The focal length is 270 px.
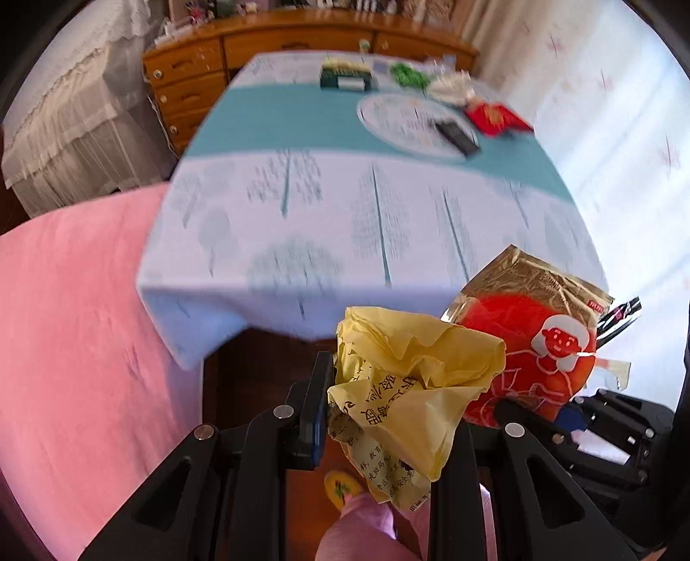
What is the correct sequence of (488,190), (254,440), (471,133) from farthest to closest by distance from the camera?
(471,133) > (488,190) > (254,440)

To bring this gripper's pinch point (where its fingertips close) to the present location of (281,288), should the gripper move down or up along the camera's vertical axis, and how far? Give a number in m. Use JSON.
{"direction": "up", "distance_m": 0.041}

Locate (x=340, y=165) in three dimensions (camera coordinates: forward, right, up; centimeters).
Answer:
(28.6, -1.7, 15.5)

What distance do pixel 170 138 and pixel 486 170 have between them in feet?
4.116

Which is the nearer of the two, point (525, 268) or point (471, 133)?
point (525, 268)

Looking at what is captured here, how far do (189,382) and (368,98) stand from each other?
0.610m

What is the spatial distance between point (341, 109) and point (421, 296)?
31.4 cm

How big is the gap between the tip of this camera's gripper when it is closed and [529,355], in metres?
0.106

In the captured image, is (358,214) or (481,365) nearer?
(481,365)

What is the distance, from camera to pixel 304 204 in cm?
25.8

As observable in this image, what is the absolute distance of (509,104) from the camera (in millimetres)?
473

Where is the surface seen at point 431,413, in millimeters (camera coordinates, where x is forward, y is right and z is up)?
(69, 22, -34)

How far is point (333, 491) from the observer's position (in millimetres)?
663

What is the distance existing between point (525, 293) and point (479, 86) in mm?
691

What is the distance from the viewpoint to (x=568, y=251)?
11.56 inches

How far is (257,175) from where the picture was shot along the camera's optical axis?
0.267 m

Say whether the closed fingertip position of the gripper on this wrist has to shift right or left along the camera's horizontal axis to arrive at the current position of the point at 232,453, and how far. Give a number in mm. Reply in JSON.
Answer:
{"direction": "left", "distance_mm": 38}

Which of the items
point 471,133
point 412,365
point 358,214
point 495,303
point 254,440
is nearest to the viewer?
point 254,440

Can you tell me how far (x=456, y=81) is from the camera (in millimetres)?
345

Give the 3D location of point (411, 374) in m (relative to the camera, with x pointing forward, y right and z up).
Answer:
(0.087, 0.019, -0.027)

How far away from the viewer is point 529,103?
418 millimetres

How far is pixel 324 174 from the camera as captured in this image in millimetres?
277

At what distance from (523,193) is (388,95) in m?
0.289

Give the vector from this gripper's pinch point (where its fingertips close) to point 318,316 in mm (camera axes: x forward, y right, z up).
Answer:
(150, -38, 13)

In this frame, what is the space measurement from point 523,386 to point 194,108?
123.5 centimetres

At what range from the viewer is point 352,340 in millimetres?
98
